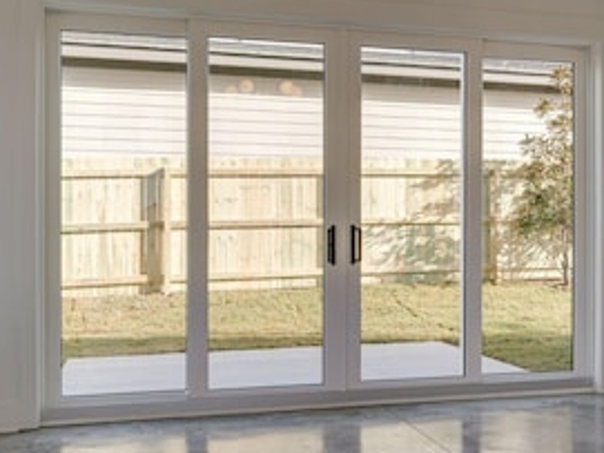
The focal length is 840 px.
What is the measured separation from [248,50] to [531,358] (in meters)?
2.83

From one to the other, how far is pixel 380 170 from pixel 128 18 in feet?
5.88

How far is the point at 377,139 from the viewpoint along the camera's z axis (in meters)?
5.49

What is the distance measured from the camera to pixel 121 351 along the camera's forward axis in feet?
17.0

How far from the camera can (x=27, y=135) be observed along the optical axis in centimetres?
491

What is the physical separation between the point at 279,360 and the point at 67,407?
1.29 metres

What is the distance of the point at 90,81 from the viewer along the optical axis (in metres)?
5.15

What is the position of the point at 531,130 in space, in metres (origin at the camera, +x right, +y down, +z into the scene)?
(1.59, -0.66, 5.78)

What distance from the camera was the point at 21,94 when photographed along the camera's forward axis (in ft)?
16.1

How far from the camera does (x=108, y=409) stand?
16.6ft

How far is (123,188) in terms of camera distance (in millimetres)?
5133

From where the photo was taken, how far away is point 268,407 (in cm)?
525

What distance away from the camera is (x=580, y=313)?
18.9 feet

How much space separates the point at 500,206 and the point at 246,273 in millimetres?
1801

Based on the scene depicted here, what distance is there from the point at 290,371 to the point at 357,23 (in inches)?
88.2

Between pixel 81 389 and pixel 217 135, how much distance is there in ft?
5.70

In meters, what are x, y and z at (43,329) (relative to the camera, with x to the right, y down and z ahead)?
(-1.50, 0.60, 5.02)

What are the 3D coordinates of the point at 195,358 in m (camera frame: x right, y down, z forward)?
(-0.64, 0.81, 5.16)
